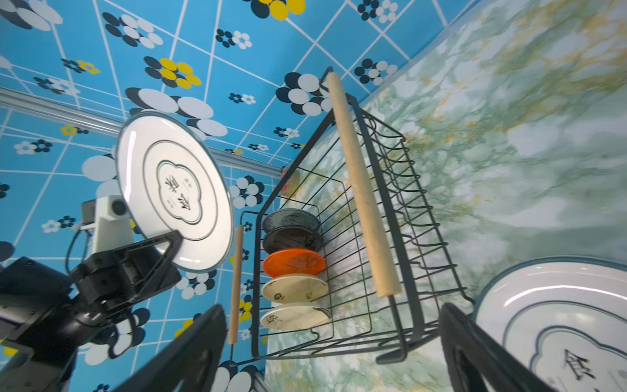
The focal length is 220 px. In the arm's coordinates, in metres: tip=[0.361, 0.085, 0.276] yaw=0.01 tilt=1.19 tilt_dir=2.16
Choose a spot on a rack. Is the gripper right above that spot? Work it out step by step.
Rack: pixel (384, 265)
Spot straight below the gripper: (514, 303)
Gap right in the image: about -0.027 m
Gap up in the image: about 0.027 m
Image right, in the arm's axes = (cos(yaw), sin(yaw)) = (cos(0.01), sin(0.01)) = (1.000, 0.010)
Image up, in the arm's axes = (-sin(yaw), cos(yaw)) = (-0.010, 1.000)
Move = gap right * image right + gap up * image up = -0.027 * (1.000, 0.010) + 0.027 * (-0.010, 1.000) = (-0.027, 0.027) m
Target = tip + move = (0.361, 0.085) + (-0.027, 0.027) = (0.334, 0.112) m
Length of the move = sqrt((-0.027)^2 + 0.027^2) = 0.038 m
Lined up (within 0.02 m)? 0.038 >= 0.02, so no
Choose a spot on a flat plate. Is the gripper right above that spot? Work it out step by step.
Flat plate: pixel (559, 305)
Spot straight below the gripper: (514, 303)
Gap right in the image: about 0.033 m
Gap up in the image: about -0.002 m
Image right, in the arm's axes = (cos(yaw), sin(yaw)) = (cos(0.01), sin(0.01)) = (1.000, 0.010)
Image up, in the arm's axes = (-sin(yaw), cos(yaw)) = (-0.010, 1.000)
Move = gap right * image right + gap up * image up = 0.033 * (1.000, 0.010) + (-0.002) * (-0.010, 1.000) = (0.033, -0.002) m
Target = tip + move = (0.361, 0.085) + (0.033, -0.002) = (0.394, 0.083) m
Length of the move = sqrt(0.033^2 + (-0.002)^2) = 0.033 m
Lined up (within 0.02 m)? 0.033 >= 0.02, so no
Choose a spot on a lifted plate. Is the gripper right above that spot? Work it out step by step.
Lifted plate: pixel (176, 190)
Spot straight below the gripper: (514, 303)
Gap right in the image: about -0.238 m
Gap up in the image: about 0.124 m
Image right, in the arm's axes = (cos(yaw), sin(yaw)) = (cos(0.01), sin(0.01)) = (1.000, 0.010)
Image up, in the arm's axes = (-sin(yaw), cos(yaw)) = (-0.010, 1.000)
Move = gap right * image right + gap up * image up = -0.238 * (1.000, 0.010) + 0.124 * (-0.010, 1.000) = (-0.239, 0.122) m
Target = tip + move = (0.361, 0.085) + (-0.239, 0.122) = (0.122, 0.207) m
Length of the move = sqrt((-0.239)^2 + 0.122^2) = 0.268 m
Lined up (within 0.02 m)? 0.268 >= 0.02, so no
